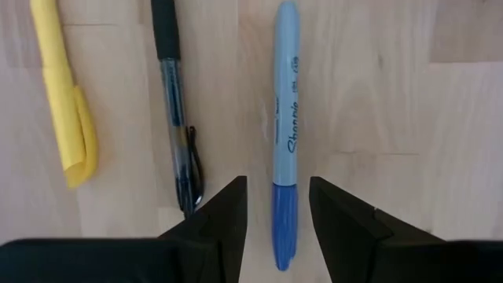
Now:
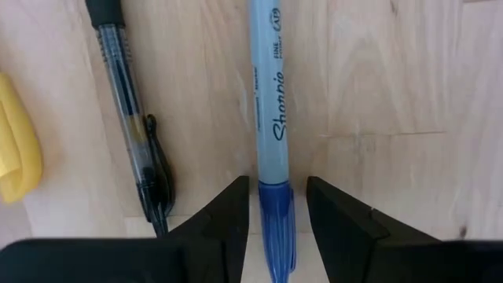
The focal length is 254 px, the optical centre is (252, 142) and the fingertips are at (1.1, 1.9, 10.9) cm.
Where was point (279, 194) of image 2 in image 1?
[288, 194]
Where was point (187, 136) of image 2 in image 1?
[217, 144]
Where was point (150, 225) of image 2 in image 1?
[181, 213]
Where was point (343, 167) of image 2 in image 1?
[339, 177]
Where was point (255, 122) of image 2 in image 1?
[273, 137]
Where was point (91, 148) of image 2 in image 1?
[142, 150]
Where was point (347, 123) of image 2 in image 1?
[344, 143]
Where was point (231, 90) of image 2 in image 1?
[256, 113]
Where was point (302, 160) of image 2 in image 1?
[307, 169]
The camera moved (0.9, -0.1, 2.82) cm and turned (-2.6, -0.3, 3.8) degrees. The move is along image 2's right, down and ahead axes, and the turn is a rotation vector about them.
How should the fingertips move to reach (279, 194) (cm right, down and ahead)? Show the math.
Match in image 1: (288, 194)
Lens distortion: small
With the camera's turn undone = (288, 194) rotated by (2.6, 0.3, -3.8) degrees = (292, 180)
Shift in y = 180 - 194 = -14 px
Pixels from centre = 180 - 142 = 38 px
Depth = (focal length * move down - pixels from centre * move ahead) / shift = (254 * (-0.1) - 38 * 2.82) / (-14) = (-25.4 - 107.16) / (-14) = -132.56 / (-14) = 9.5 cm
Right of the camera = (x - centre x) * depth / focal length = (279 - 252) * 9.5 / 254 = 1.0 cm
Down from the camera = (y - centre y) * depth / focal length = (194 - 142) * 9.5 / 254 = 1.9 cm
Offset = (right, down, depth) - fingertips = (1.0, 1.9, 9.5) - (1.1, 1.9, 10.9) = (-0.1, 0.0, -1.4) cm
Between the fingers? yes
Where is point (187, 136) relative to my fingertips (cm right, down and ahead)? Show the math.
Match in image 1: (217, 144)
Lens distortion: small
With the camera's turn undone = (217, 144) rotated by (2.6, 0.3, -3.8) degrees = (218, 135)
Shift in x = 218 - 187 = 31 px
Pixels from centre = 218 - 252 = -34 px
Depth = (focal length * move right - pixels from centre * move ahead) / shift = (254 * 0.9 - (-34) * 2.82) / 31 = (228.6 - (-95.88)) / 31 = 324.48 / 31 = 10.5 cm
Right of the camera = (x - centre x) * depth / focal length = (187 - 252) * 10.5 / 254 = -2.7 cm
Down from the camera = (y - centre y) * depth / focal length = (136 - 142) * 10.5 / 254 = -0.2 cm
Offset = (right, down, depth) - fingertips = (-2.7, -0.2, 10.5) - (1.1, 1.9, 10.9) = (-3.8, -2.1, -0.4) cm
Between the fingers? no
